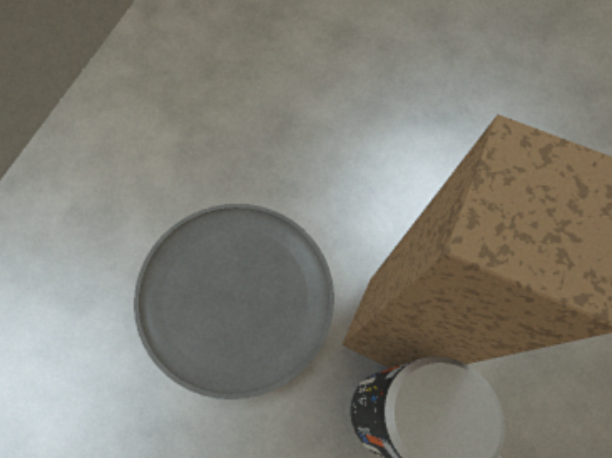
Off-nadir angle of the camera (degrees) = 23
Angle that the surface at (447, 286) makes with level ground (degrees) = 90
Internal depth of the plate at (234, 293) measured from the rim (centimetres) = 1
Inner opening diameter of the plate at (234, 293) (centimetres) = 16
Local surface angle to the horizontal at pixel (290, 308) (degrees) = 0
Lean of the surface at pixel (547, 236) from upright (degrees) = 90
